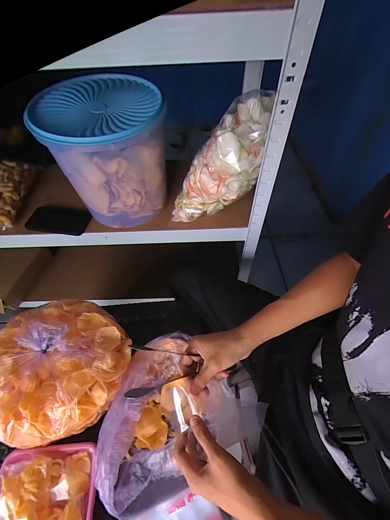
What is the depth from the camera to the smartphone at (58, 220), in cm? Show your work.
Opposite edges: (29, 217), (89, 223)
Real size across the view ≈ 15.5 cm
Apparent size = √((89 − 29)² + (223 − 217)²) = 60 px
Focal length ≈ 240 px
Distance = focal length × real size / apparent size = 240 × 15.5 / 60 = 62.0 cm
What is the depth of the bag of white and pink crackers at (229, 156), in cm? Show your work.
Opposite edges: (252, 90), (196, 219)
Real size across the view ≈ 30.1 cm
Apparent size = √((252 − 196)² + (219 − 90)²) = 141 px
Distance = focal length × real size / apparent size = 240 × 30.1 / 141 = 51.2 cm
